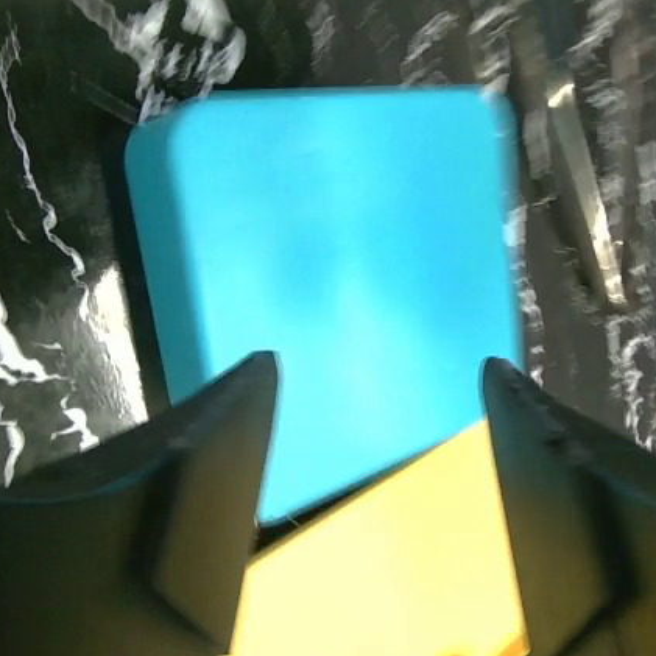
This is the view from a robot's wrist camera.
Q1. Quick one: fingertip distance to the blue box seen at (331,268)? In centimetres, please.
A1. 12.7 cm

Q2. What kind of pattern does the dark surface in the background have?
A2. White, marble-like veins

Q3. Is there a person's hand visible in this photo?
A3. No, none is visible.

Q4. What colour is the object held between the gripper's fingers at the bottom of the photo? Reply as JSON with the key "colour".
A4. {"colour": "yellow"}

